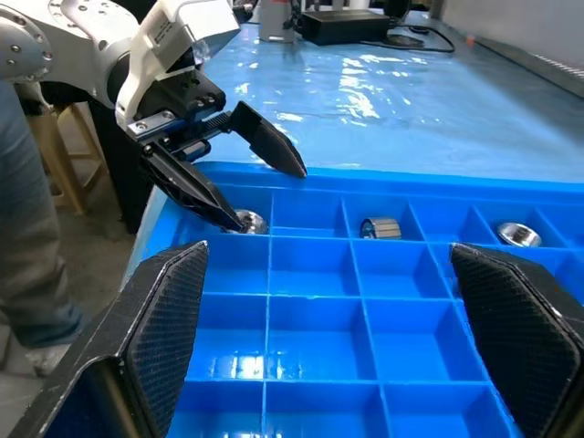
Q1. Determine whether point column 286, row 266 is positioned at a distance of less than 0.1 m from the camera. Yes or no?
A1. No

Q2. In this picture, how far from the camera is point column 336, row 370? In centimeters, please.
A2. Somewhere near 20.2 cm.

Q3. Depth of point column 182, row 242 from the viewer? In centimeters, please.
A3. Approximately 23.6 cm.

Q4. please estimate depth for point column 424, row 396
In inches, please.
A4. It's about 6.7 in away.

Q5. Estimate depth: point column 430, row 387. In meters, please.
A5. 0.166 m from the camera.

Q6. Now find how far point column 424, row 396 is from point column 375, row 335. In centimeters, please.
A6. Roughly 5.0 cm in a straight line.

